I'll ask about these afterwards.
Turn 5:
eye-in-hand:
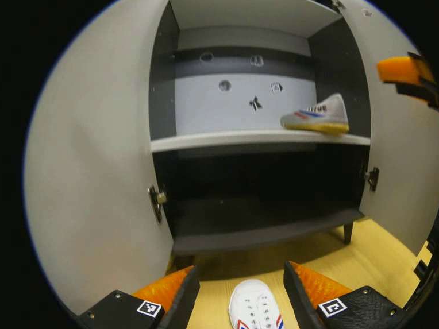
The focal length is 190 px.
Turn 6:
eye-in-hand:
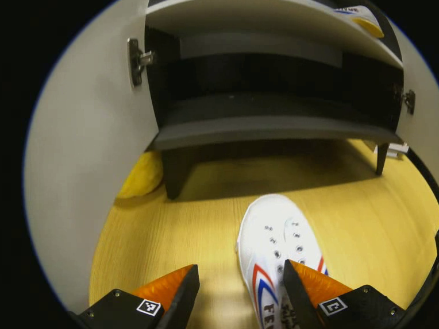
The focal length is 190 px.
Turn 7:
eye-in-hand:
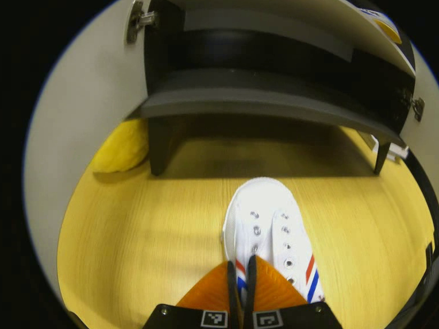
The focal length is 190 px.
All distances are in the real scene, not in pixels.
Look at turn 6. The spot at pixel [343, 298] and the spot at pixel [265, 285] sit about 7.8cm from each other.
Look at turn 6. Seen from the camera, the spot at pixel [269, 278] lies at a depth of 12.0cm.
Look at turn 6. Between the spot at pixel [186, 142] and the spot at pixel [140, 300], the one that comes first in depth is the spot at pixel [140, 300].
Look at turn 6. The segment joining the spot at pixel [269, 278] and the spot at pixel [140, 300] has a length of 10.6cm.
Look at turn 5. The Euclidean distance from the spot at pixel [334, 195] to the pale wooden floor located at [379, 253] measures 23.9cm.
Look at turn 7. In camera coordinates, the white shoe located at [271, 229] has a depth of 13.4cm.
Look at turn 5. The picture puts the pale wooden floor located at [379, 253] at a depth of 28.6cm.
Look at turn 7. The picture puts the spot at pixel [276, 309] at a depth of 5.3cm.
